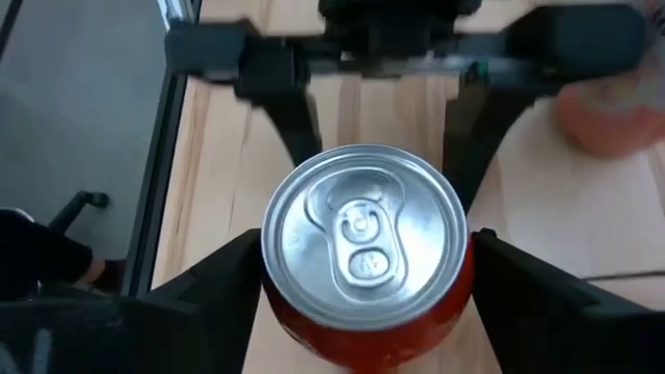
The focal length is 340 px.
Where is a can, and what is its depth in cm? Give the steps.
Location: (368, 254)
Edges: (263, 258), (472, 258)
Apparent span = 472 − 263 = 209 px
Physical span ≈ 5.6 cm
Depth = focal length × physical span / apparent span = 340 × 5.6 / 209 = 9.1 cm
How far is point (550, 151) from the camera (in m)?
0.214
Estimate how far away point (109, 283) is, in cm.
95.5
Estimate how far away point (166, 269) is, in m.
0.223
